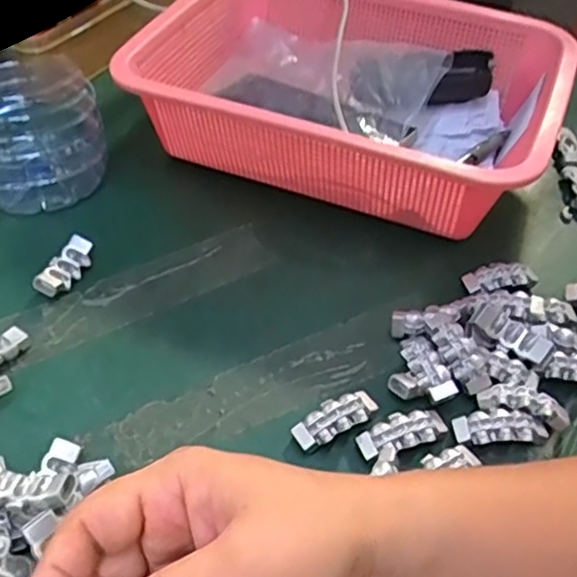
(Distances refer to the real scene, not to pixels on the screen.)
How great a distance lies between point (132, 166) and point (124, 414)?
22.2cm

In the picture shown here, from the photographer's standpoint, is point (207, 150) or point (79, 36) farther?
point (79, 36)

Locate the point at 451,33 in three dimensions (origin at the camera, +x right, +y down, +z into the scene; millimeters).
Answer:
(131, -206, 540)

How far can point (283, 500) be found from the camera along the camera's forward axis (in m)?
0.220

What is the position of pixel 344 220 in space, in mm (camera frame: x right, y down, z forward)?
(40, -48, 474)

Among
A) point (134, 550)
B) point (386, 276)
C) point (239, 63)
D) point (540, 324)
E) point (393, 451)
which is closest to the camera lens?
point (134, 550)

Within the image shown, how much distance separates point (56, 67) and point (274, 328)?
24.5 centimetres

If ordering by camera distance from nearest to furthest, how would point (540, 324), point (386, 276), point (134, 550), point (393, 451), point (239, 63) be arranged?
point (134, 550)
point (393, 451)
point (540, 324)
point (386, 276)
point (239, 63)

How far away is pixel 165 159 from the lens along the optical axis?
518 mm

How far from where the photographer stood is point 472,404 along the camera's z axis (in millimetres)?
366

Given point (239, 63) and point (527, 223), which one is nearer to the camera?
point (527, 223)

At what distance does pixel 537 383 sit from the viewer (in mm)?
376

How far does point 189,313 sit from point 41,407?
0.334ft

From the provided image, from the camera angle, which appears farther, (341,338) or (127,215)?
(127,215)

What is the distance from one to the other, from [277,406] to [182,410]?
5.3 cm

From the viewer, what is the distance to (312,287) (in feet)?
1.422

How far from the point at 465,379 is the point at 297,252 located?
144mm

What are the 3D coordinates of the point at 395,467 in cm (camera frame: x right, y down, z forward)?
(5.4, 9.0, 33.2)

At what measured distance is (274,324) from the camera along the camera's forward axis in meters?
0.411

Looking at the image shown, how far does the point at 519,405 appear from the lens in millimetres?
359

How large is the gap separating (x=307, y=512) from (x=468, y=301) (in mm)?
231

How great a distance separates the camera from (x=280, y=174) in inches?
18.89

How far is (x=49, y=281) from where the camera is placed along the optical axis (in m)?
0.413
